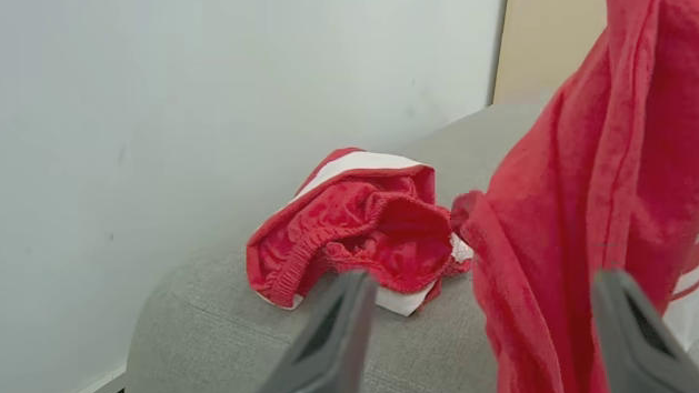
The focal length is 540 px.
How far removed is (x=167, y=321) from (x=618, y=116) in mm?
403

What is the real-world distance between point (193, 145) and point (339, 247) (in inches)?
17.11

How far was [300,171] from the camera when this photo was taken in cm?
98.1

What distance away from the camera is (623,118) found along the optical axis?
0.569ft

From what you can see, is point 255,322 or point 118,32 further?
point 118,32

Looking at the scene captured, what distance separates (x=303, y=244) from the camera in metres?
0.410

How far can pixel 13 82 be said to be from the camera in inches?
22.83

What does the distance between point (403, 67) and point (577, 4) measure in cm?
64.3

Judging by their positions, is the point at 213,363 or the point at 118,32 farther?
the point at 118,32

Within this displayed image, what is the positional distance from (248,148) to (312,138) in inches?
6.06

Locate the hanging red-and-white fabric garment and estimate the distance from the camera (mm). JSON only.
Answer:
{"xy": [612, 185], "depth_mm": 175}

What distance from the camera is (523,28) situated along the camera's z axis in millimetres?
1565

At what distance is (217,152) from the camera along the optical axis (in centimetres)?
81.6

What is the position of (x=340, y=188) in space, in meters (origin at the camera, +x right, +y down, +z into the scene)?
(-0.005, -0.006, 0.448)

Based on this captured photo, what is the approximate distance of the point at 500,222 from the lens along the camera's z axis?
0.203 metres

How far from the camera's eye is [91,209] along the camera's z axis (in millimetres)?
678

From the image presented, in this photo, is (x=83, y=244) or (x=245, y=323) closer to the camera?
(x=245, y=323)

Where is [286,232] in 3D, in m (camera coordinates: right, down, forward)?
(-0.046, 0.028, 0.431)
